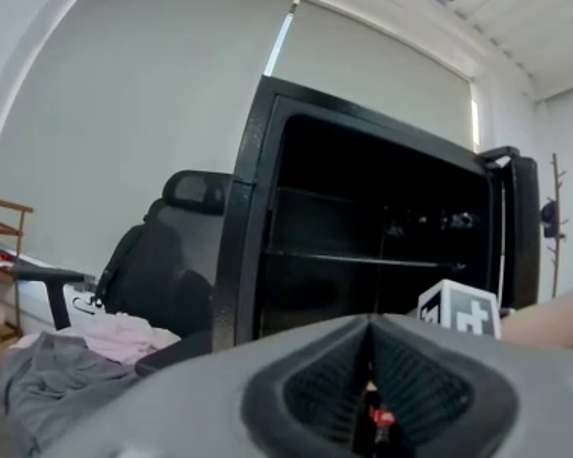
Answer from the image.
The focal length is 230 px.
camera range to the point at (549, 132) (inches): 47.5
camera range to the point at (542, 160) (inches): 50.6
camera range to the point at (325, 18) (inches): 48.8
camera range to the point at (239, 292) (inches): 8.1
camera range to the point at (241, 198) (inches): 8.2
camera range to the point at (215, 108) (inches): 47.3
